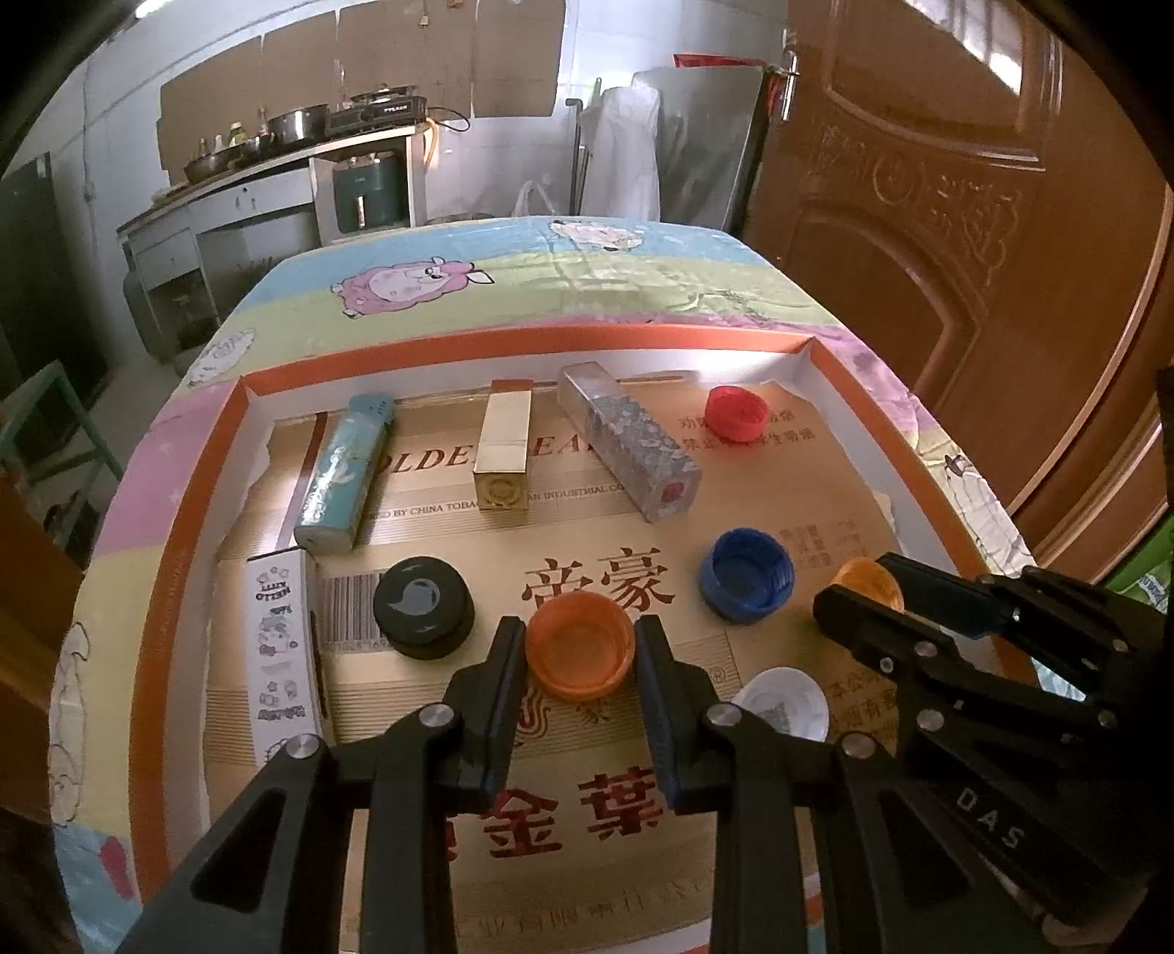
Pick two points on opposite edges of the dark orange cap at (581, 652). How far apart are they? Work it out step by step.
Physical size ≈ 3.1 cm
Endpoints: (581, 590), (581, 703)
Apparent size = 703 - 590 = 113 px
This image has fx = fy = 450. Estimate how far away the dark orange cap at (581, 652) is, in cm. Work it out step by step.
Depth = focal length · physical size / apparent size = 450 · 3.1 / 113 = 12.3 cm
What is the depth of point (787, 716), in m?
0.112
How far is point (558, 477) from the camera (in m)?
0.171
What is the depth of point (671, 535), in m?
0.157
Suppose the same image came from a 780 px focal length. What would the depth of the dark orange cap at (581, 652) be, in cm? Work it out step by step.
Depth = focal length · physical size / apparent size = 780 · 3.1 / 113 = 21.4 cm
